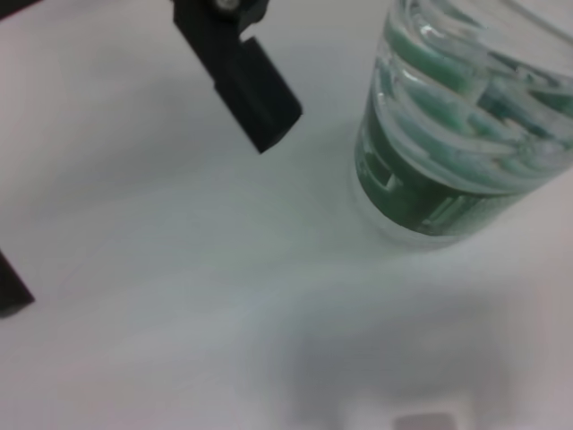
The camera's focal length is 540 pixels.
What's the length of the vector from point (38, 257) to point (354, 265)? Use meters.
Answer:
approx 0.126 m
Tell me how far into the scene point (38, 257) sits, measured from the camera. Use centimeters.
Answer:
Approximately 21.8 cm.
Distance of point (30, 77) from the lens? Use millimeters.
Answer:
Roughly 238 mm.
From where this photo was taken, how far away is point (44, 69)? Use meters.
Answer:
It's about 0.238 m away.
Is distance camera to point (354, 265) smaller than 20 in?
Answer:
yes
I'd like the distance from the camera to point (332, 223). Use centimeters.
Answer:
Around 22.0 cm.
